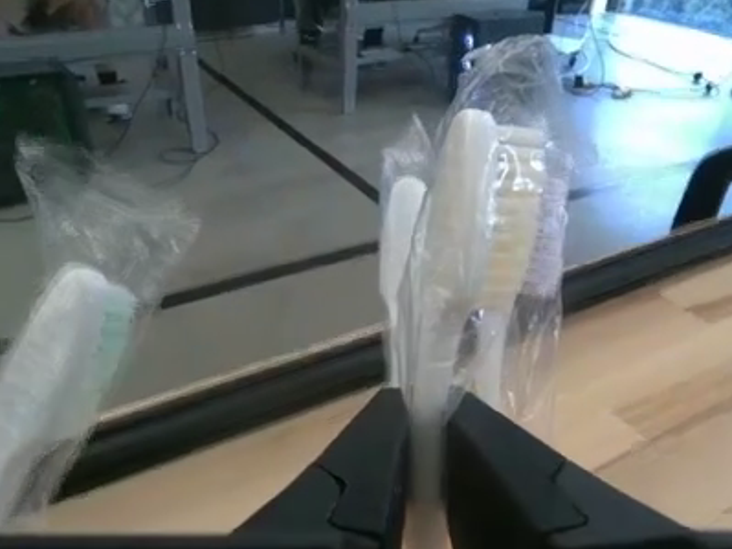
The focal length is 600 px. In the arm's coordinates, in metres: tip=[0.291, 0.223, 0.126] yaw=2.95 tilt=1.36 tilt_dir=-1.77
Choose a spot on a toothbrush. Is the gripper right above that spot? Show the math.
Toothbrush: pixel (59, 368)
Going straight down, the gripper lands at: (425, 410)
Gap right in the picture: about -0.058 m
Gap up in the picture: about -0.013 m (as if seen from straight overhead; perspective puts the point's pixel above the landing spot)
Picture right, in the arm's axes = (cos(yaw), sin(yaw)) = (cos(2.95), sin(2.95)) = (-0.982, 0.190)
Picture up, in the arm's axes = (-sin(yaw), cos(yaw)) = (-0.190, -0.982)
Move = gap right * picture right + gap up * picture up = -0.058 * (-0.982, 0.190) + (-0.013) * (-0.190, -0.982) = (0.059, 0.002) m
Target = tip + move = (0.291, 0.223) + (0.059, 0.002) = (0.350, 0.225) m
Distance to move = sqrt(0.059^2 + 0.002^2) = 0.059 m
Lined up (within 0.02 m)? 0.059 >= 0.02, so no
